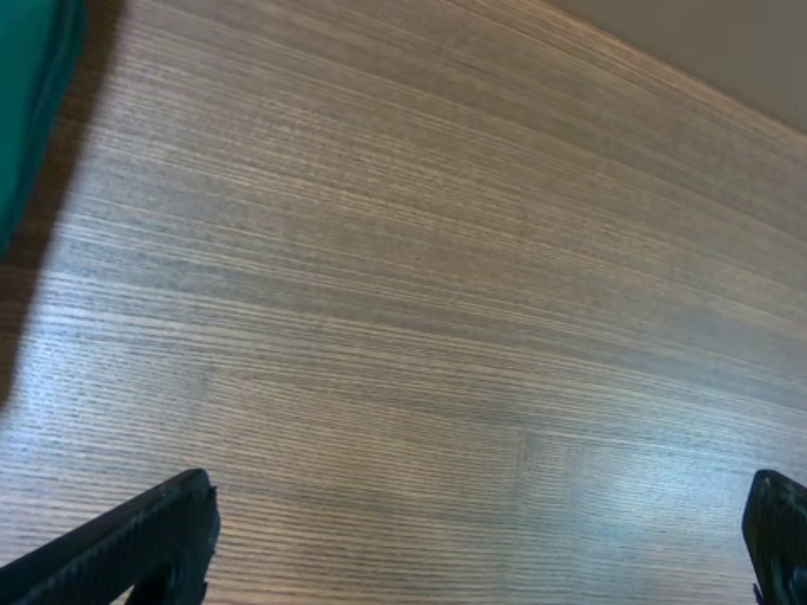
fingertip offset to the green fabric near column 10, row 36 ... 18.2 centimetres to the left, 7.3 centimetres up and 16.1 centimetres forward
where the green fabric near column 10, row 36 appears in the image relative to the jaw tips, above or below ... above
